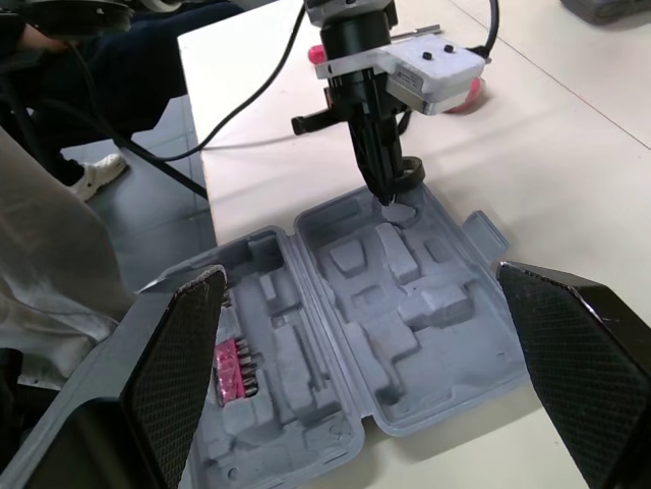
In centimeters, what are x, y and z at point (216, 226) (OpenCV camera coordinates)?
(-11.2, -1.8, 40.1)

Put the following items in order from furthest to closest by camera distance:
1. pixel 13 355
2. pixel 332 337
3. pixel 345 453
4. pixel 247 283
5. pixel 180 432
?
1. pixel 13 355
2. pixel 247 283
3. pixel 332 337
4. pixel 345 453
5. pixel 180 432

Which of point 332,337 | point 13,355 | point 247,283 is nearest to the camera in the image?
point 332,337

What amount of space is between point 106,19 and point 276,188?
0.651 ft

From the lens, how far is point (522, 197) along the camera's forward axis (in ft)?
1.14

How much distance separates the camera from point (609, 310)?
6.9 cm

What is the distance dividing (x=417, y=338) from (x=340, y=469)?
0.329 feet

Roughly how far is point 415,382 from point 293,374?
0.276ft

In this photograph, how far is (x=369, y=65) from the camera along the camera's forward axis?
0.837 feet

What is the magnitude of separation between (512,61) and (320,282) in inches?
14.31

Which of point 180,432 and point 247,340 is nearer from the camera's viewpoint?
point 180,432

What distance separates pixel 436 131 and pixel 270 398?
308mm

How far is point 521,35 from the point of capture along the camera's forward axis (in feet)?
1.61

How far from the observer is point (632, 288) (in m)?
0.28

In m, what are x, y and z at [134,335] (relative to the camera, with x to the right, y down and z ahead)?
(-0.032, 0.015, 0.064)

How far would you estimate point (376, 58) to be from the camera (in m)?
0.25

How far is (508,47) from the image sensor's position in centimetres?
48.0

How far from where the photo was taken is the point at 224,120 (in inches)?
19.40

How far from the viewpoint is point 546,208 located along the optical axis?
335mm

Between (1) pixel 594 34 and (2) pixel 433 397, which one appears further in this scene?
(1) pixel 594 34

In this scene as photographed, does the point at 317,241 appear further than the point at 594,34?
No

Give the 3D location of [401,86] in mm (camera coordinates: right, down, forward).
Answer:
(46, -97, 242)

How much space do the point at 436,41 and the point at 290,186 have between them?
20.9cm
